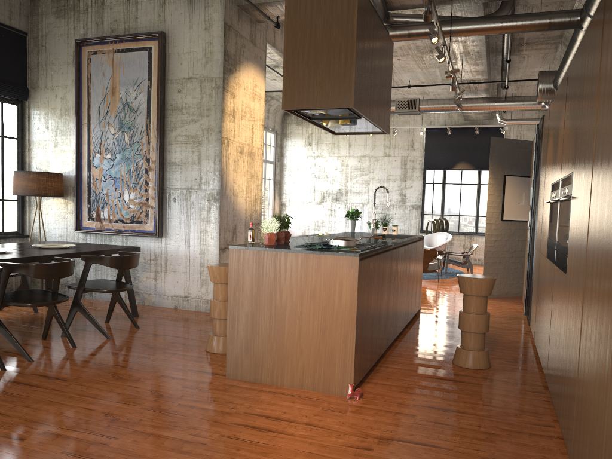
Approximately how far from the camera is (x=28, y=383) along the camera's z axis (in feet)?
15.4

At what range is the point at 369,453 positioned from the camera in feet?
11.7

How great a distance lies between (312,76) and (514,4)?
17.9 ft

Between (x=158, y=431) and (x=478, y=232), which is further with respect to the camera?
(x=478, y=232)

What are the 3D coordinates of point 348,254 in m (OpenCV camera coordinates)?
(0.36, 0.07, 4.56)

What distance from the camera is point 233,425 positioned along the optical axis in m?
3.95

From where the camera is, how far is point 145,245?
8.40 m

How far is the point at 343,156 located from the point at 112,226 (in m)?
11.5

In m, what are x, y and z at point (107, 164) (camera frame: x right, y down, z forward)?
(-3.17, -1.31, 8.49)

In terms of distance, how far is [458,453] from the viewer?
3.61m

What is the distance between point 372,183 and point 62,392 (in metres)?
15.0

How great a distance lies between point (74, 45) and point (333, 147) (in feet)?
36.8

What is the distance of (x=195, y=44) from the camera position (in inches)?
311

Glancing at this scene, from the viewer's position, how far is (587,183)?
3.38 m

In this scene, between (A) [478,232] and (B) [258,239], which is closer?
(B) [258,239]

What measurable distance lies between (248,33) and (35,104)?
385 centimetres

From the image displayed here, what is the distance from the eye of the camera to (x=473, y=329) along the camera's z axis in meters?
5.60

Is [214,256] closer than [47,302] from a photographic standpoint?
No

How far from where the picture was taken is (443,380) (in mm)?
5189

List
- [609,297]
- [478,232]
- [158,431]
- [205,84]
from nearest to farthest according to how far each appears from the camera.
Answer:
1. [609,297]
2. [158,431]
3. [205,84]
4. [478,232]

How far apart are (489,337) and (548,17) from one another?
448 cm

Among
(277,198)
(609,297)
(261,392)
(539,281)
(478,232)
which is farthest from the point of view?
(277,198)

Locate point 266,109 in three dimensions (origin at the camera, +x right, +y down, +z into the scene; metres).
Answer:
(-1.35, -4.66, 18.03)
